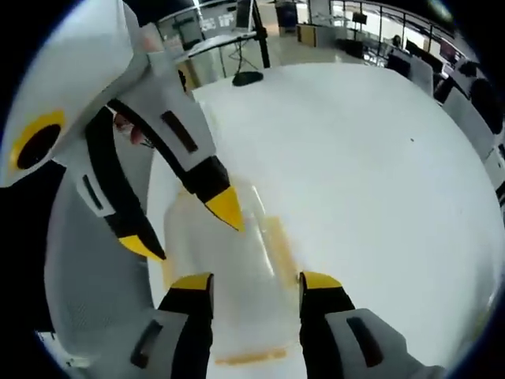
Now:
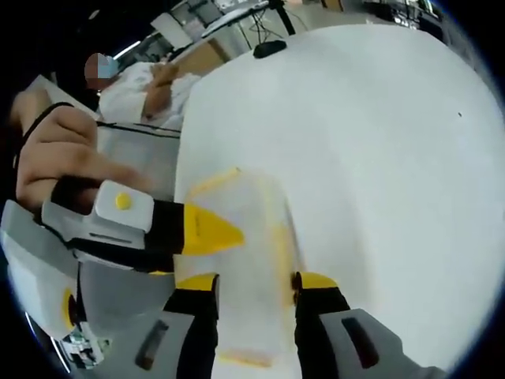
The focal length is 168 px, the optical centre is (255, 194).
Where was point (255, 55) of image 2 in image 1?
[233, 83]
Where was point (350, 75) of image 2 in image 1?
[319, 107]
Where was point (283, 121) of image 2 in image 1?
[259, 144]
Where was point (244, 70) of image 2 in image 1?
[223, 96]
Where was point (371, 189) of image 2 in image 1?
[336, 197]
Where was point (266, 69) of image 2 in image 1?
[244, 96]
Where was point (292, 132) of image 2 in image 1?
[267, 153]
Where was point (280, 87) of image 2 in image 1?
[256, 114]
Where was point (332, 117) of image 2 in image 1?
[302, 141]
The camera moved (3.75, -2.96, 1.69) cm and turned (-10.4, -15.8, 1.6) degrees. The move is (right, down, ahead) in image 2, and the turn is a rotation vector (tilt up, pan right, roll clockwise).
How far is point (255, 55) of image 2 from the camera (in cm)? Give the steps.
Match in image 1: (233, 83)
Lens distortion: too large to triangulate
Depth by eye ≈ 35.5 cm
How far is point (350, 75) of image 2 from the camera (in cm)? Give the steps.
Match in image 1: (319, 107)
Lens distortion: too large to triangulate
Depth by eye ≈ 21.9 cm
